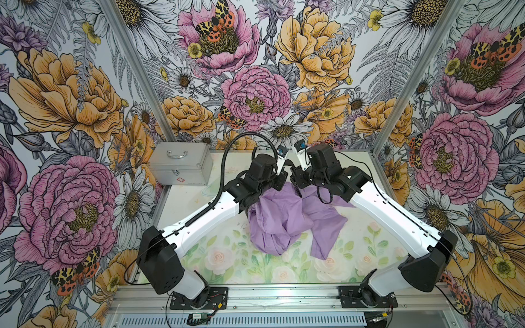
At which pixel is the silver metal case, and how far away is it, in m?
(180, 163), 0.970 m
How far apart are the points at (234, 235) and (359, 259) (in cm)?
53.0
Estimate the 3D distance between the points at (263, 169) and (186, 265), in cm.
56.0
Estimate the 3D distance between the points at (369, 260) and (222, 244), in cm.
61.0
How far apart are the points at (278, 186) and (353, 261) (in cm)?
46.9
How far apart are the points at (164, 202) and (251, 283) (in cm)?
57.3
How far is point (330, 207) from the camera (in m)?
0.945
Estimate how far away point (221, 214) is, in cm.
50.0
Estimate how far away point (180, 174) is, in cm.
100.5
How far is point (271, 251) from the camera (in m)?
0.816
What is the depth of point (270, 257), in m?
0.850
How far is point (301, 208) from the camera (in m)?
0.849
